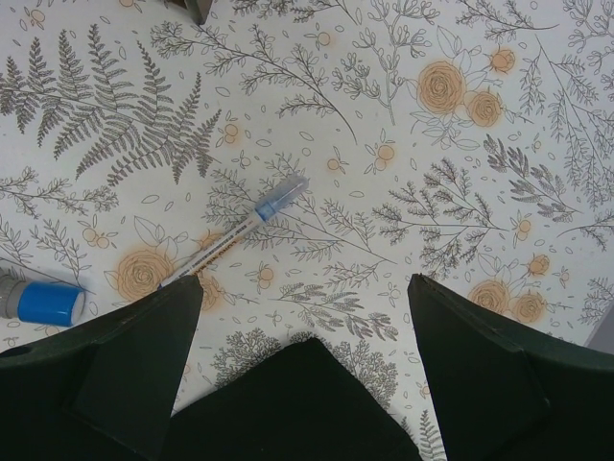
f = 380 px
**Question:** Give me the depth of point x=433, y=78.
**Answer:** Roughly 0.286 metres.

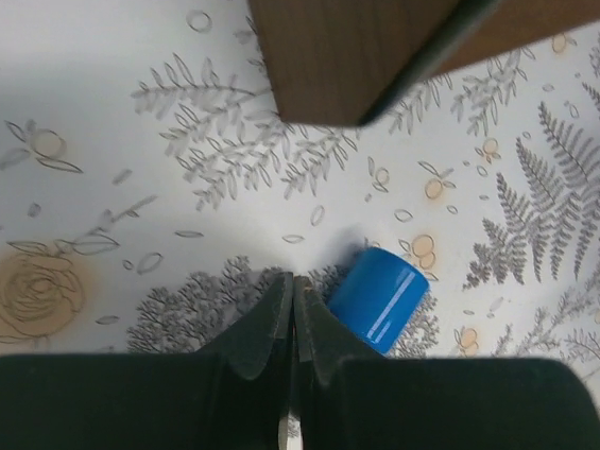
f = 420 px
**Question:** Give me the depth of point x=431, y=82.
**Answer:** Roughly 0.160 metres.

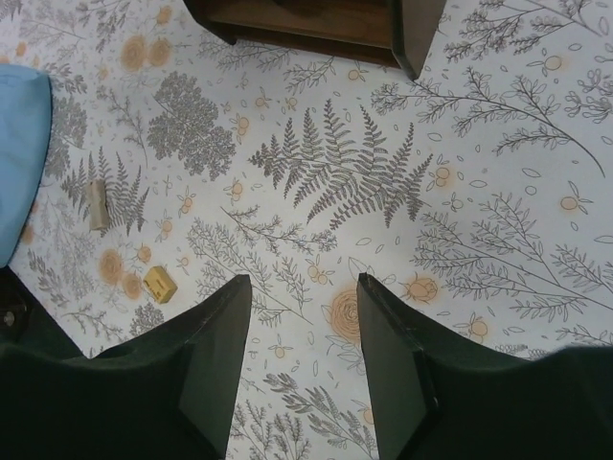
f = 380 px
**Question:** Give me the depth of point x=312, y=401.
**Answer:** Roughly 0.308 metres.

